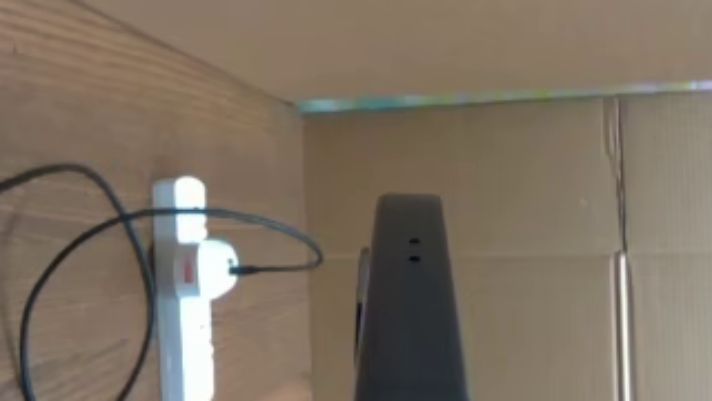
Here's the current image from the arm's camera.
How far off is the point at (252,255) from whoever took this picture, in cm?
around 86.2 centimetres
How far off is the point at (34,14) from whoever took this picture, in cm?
around 49.6 centimetres
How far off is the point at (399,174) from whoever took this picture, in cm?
around 104.1 centimetres
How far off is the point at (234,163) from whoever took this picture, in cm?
around 82.1 centimetres
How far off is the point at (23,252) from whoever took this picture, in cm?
around 47.3 centimetres
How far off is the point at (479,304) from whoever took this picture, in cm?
around 100.9 centimetres
